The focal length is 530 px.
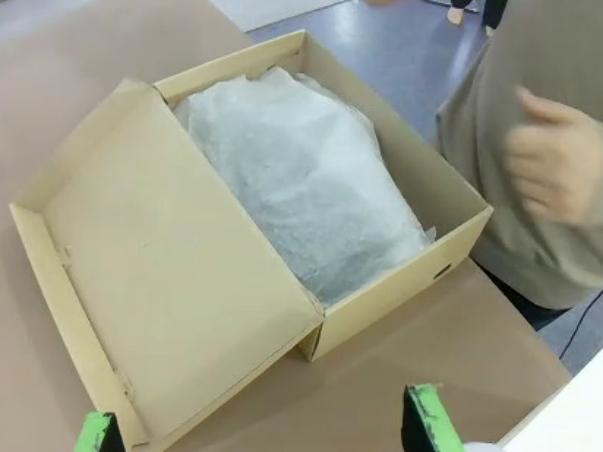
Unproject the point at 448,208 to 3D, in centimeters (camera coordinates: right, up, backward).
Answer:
(15.9, 1.9, -56.1)

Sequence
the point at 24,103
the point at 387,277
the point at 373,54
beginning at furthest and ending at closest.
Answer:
the point at 373,54, the point at 24,103, the point at 387,277

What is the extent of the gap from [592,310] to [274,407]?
110.7cm

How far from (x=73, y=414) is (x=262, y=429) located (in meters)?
0.19

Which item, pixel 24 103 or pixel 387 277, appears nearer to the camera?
pixel 387 277

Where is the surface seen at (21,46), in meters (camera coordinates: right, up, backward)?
(-0.496, 0.328, -0.828)

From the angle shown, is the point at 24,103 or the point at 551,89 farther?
the point at 24,103

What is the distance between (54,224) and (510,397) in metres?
0.55

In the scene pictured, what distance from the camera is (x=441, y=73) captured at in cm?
194.0

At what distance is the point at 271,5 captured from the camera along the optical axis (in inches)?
81.60

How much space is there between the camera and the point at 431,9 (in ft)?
7.10

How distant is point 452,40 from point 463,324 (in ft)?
5.89

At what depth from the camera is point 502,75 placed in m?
0.52

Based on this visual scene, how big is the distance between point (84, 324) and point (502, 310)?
45.4cm

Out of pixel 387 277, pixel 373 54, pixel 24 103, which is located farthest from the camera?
pixel 373 54

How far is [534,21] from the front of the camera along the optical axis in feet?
1.48

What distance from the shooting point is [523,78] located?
0.49 m

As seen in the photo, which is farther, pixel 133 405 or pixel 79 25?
pixel 79 25

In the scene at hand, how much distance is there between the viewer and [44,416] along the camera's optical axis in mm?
479

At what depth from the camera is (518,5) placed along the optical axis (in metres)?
0.47

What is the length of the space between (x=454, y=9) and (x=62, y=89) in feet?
6.17

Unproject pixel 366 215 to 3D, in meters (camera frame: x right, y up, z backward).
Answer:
(0.065, 0.010, -0.526)

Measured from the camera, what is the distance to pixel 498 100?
531mm
